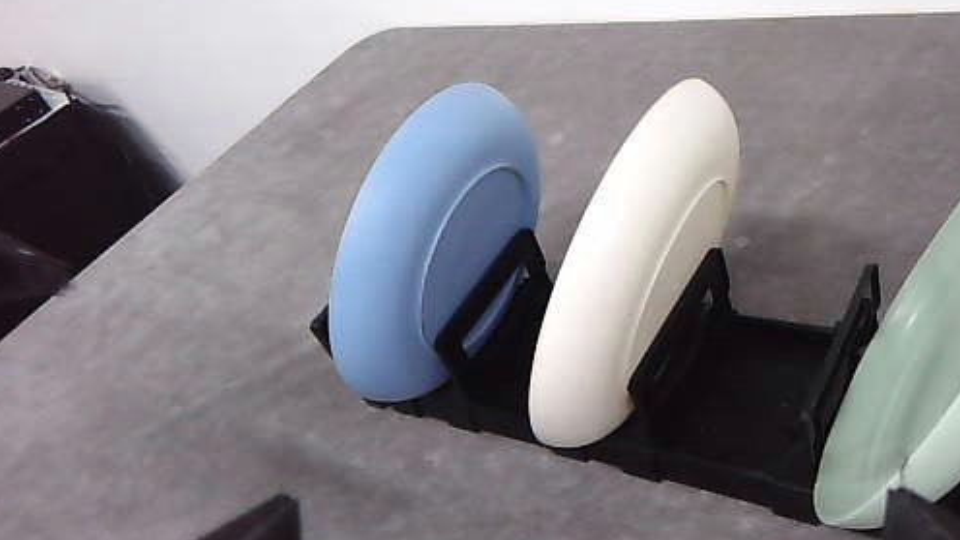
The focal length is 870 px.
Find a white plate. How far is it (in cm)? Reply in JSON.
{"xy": [657, 215], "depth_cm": 37.0}
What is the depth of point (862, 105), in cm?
65.7
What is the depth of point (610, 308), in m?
0.373
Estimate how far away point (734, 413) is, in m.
0.485
